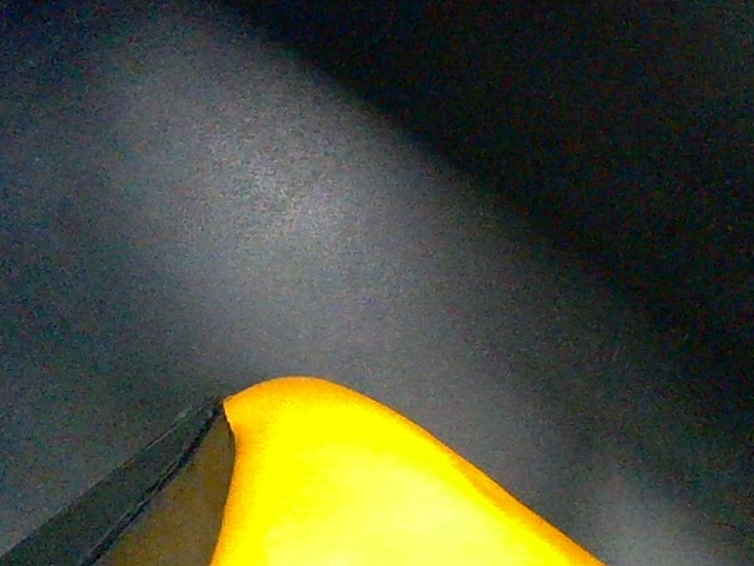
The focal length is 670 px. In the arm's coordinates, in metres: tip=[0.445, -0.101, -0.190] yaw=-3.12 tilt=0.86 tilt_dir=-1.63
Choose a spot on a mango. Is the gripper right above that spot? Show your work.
Mango: pixel (391, 548)
Going straight down, the gripper lands at: (461, 442)
Offset right in the picture: about -0.015 m
Offset up in the picture: about -0.017 m
Picture right, in the arm's axes = (cos(yaw), sin(yaw)) = (cos(-3.12), sin(-3.12)) = (-1.000, -0.022)
Picture up, in the arm's axes = (-sin(yaw), cos(yaw)) = (0.022, -1.000)
Move = offset right * picture right + offset up * picture up = -0.015 * (-1.000, -0.022) + (-0.017) * (0.022, -1.000) = (0.015, 0.017) m
Target = tip + move = (0.445, -0.101) + (0.015, 0.017) = (0.460, -0.084) m
Length of the move = sqrt(0.015^2 + 0.017^2) = 0.023 m
Lined up (within 0.02 m)? 0.023 >= 0.02, so no
